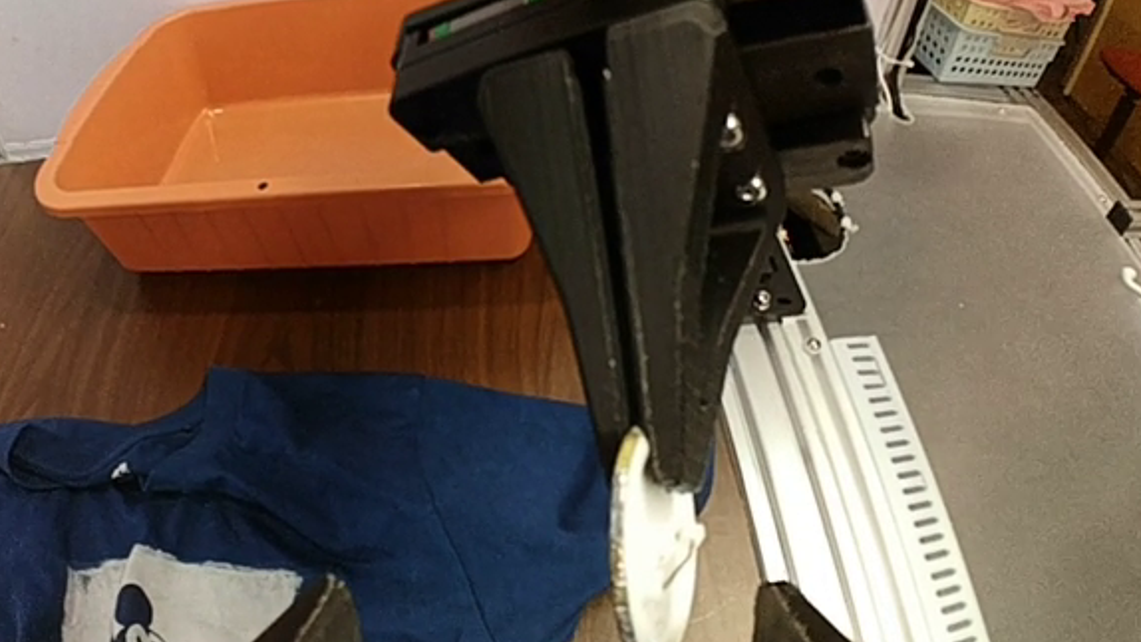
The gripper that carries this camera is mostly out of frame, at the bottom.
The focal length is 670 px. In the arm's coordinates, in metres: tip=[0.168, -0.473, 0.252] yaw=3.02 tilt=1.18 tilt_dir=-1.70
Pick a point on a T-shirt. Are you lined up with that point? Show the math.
T-shirt: at (390, 472)
Going straight down, the gripper lands: below the picture
Offset right in the picture ≈ -0.083 m
Offset up in the picture ≈ 0.125 m
Picture right, in the arm's axes = (cos(yaw), sin(yaw)) = (cos(3.02), sin(3.02)) = (-0.993, 0.121)
Picture up, in the arm's axes = (-sin(yaw), cos(yaw)) = (-0.121, -0.993)
Move = offset right × picture right + offset up × picture up = -0.083 × (-0.993, 0.121) + 0.125 × (-0.121, -0.993) = (0.067, -0.134) m
Target = tip + move = (0.168, -0.473) + (0.067, -0.134) = (0.235, -0.607) m
Distance to move = √(0.067² + (-0.134)²) = 0.150 m
Lined up (within 0.02 m)? 0.150 ≥ 0.02, so no
